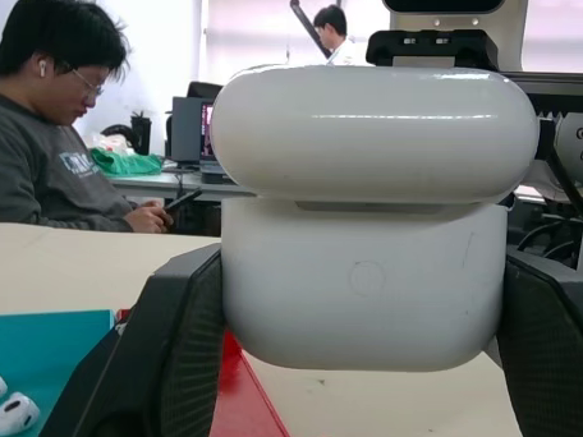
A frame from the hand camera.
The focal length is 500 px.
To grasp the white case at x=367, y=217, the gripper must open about 28 millimeters.
